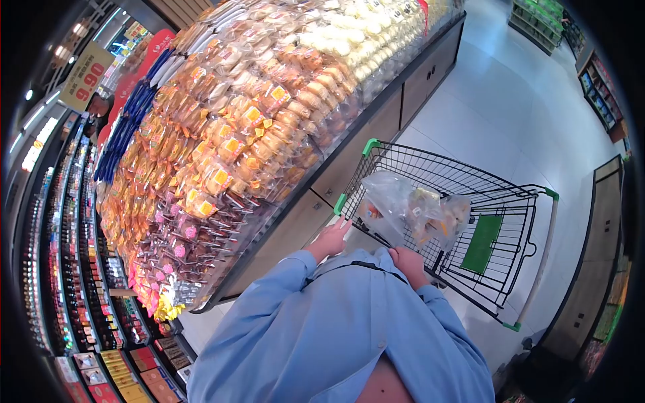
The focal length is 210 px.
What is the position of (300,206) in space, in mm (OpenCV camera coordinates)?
(-101, -12, 1011)

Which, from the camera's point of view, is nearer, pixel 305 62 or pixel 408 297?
pixel 408 297

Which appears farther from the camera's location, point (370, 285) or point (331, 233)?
point (331, 233)

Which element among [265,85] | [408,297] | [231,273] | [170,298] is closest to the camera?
[408,297]

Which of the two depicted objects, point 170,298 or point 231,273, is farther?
point 231,273

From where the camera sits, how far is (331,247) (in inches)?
24.70

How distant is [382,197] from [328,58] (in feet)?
1.920

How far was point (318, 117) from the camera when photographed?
66.6cm

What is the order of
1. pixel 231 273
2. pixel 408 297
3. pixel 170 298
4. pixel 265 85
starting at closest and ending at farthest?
1. pixel 408 297
2. pixel 265 85
3. pixel 170 298
4. pixel 231 273

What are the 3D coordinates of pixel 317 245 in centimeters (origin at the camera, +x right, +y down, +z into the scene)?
(-1.0, 10.8, 61.4)

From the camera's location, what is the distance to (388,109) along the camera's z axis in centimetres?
105.4

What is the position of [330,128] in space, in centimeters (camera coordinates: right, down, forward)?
(4.1, -34.1, 83.2)

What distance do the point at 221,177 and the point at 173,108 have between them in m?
0.308

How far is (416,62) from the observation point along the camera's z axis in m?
0.917

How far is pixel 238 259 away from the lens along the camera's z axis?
36.71 inches

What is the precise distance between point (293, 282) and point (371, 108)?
2.852 ft

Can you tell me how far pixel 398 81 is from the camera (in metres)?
0.929

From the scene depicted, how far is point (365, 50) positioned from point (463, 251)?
975 millimetres

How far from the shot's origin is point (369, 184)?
0.785m

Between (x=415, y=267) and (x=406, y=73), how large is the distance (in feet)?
3.397

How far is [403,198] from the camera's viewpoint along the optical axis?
87.0cm

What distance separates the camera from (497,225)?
2.081ft

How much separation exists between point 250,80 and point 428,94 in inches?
59.56
